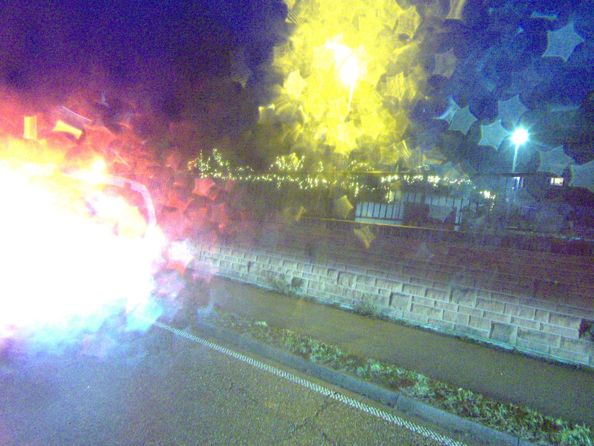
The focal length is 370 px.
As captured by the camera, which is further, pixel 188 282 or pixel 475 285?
pixel 188 282

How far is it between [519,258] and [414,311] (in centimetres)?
190

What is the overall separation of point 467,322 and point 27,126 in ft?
20.8

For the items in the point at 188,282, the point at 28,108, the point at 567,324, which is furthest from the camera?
the point at 188,282

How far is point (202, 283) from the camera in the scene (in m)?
9.40

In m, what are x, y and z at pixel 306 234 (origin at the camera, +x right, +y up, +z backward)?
(0.21, -0.25, -7.91)

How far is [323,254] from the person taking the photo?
7607 millimetres

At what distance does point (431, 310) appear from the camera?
625 cm

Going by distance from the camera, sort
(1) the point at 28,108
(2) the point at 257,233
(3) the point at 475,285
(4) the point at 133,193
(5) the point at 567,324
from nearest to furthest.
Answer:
(1) the point at 28,108
(4) the point at 133,193
(5) the point at 567,324
(3) the point at 475,285
(2) the point at 257,233

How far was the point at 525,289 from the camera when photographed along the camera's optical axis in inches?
217

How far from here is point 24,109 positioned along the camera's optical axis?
3.40 meters

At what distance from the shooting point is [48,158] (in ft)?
12.0

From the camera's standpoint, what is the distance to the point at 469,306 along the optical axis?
19.5ft

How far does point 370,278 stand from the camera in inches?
274

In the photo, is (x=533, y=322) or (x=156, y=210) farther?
(x=533, y=322)

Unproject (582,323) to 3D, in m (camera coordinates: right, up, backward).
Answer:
(4.12, -1.39, -5.09)

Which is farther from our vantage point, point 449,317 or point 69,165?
point 449,317

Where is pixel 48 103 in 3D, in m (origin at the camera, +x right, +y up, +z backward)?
(-2.24, 1.04, -3.42)

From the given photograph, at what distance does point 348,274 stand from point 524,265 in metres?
3.06

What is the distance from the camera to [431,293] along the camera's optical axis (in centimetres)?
628

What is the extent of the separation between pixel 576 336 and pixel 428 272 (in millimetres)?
2247

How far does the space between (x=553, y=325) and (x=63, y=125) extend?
6.70 metres

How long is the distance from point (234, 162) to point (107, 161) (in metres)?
18.6
